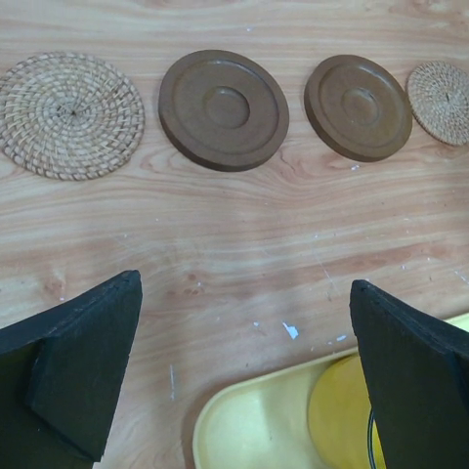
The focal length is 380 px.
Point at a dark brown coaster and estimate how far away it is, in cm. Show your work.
Location: (222, 105)
Endpoints: (175, 63), (269, 157)
Size in the image = √((269 − 175)² + (157 − 63)²) = 133 px
Physical size ≈ 10.9 cm
Distance = focal length × physical size / size in the image = 380 × 10.9 / 133 = 31.1 cm
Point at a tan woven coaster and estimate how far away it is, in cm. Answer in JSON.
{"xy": [65, 114], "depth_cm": 28.1}
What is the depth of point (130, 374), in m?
0.249
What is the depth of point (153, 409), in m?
0.247
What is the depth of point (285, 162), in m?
0.327
